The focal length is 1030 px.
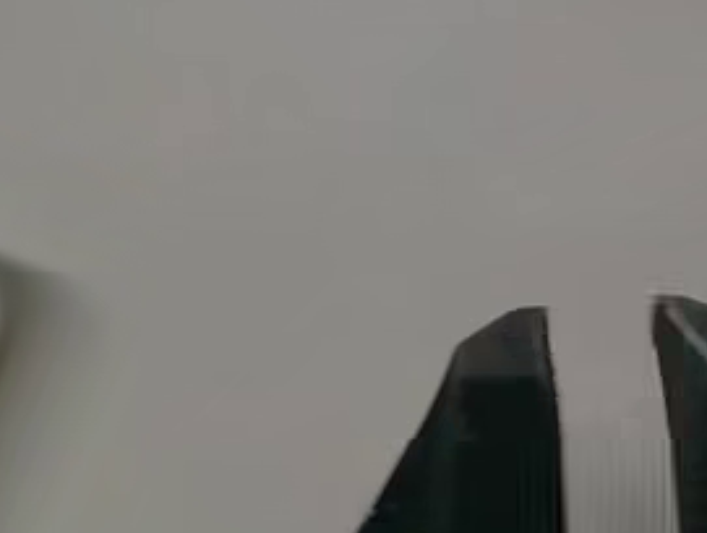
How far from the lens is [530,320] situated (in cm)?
8.8

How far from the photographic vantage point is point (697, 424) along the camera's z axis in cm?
7.5

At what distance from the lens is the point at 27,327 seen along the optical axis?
0.167 m

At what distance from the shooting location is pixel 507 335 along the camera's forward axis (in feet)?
0.280

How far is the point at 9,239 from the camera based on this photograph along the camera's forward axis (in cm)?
17.8
